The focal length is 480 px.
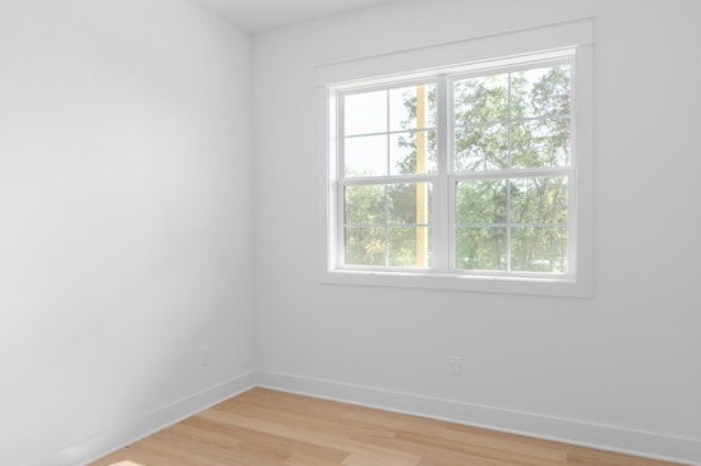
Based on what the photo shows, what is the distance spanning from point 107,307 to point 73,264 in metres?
0.34

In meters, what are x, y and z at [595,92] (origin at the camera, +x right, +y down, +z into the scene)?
(1.44, -0.82, 2.79)

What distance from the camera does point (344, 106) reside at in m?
3.76

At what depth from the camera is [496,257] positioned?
3.20m

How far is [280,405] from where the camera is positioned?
11.7 ft

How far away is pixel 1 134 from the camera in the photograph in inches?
90.7

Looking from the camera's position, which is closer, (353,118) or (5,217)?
(5,217)

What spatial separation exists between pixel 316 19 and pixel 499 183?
188 cm

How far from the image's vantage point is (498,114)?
3.19 m

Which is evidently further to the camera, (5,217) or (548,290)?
(548,290)

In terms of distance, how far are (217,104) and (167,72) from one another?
1.58 feet

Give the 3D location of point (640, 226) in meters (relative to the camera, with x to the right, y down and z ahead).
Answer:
(1.64, -0.04, 2.72)

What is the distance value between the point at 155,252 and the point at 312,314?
4.14ft

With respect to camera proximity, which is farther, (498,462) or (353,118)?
(353,118)

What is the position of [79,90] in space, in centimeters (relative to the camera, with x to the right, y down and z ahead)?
(-150, -79, 265)

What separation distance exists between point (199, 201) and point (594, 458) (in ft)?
9.77

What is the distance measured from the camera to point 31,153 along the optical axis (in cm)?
243

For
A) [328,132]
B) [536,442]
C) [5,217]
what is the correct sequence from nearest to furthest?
1. [5,217]
2. [536,442]
3. [328,132]

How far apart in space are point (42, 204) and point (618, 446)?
11.2ft

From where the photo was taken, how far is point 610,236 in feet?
9.14

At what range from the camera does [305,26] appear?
3.71 m

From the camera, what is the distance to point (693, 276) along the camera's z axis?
2602 mm

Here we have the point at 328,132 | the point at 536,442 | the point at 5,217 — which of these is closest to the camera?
the point at 5,217
